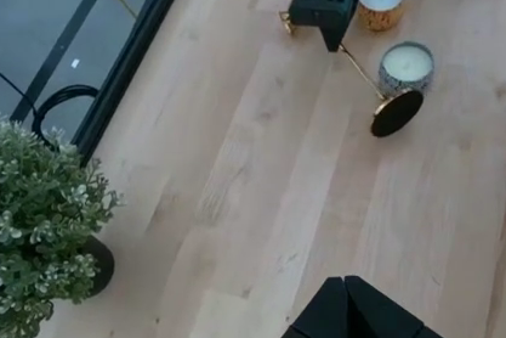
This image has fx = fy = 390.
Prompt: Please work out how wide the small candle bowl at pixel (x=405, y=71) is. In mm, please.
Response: 61 mm

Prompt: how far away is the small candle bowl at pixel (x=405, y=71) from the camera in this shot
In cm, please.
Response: 44.4 cm

